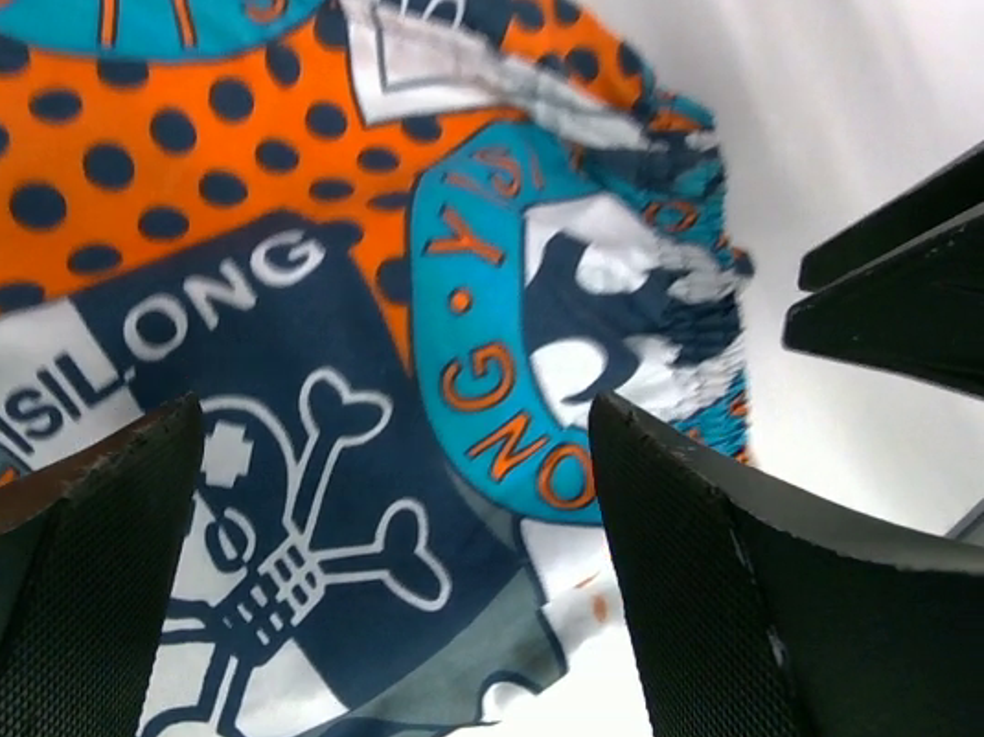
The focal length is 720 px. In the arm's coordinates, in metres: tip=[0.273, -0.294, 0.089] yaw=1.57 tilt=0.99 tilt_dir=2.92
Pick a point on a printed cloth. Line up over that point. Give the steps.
Printed cloth: pixel (230, 140)
Going straight down, the gripper lands at: (343, 399)
Offset right in the image: about -0.029 m
Offset up in the image: about 0.068 m
Image right, in the arm's axes = (cos(yaw), sin(yaw)) = (cos(1.57), sin(1.57)) = (0.001, 1.000)
Image up, in the arm's axes = (-sin(yaw), cos(yaw)) = (-1.000, 0.001)
Move = offset right * image right + offset up * image up = -0.029 * (0.001, 1.000) + 0.068 * (-1.000, 0.001) = (-0.068, -0.029) m
Goal = tip + move = (0.273, -0.294) + (-0.068, -0.029) = (0.205, -0.323) m
Length of the move = sqrt((-0.068)^2 + (-0.029)^2) = 0.074 m
Lined up to begin with (within 0.02 m)? 0.074 >= 0.02, so no
